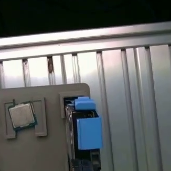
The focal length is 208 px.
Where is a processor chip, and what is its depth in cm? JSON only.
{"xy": [22, 115], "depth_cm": 31.0}
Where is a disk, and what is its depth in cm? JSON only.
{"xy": [88, 129], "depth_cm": 17.3}
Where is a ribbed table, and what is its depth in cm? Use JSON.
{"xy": [154, 117], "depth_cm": 33.6}
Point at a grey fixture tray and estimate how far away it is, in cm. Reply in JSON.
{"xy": [34, 165], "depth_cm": 32.2}
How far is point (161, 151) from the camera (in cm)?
33.6
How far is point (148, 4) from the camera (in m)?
1.089
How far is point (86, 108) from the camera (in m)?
0.171
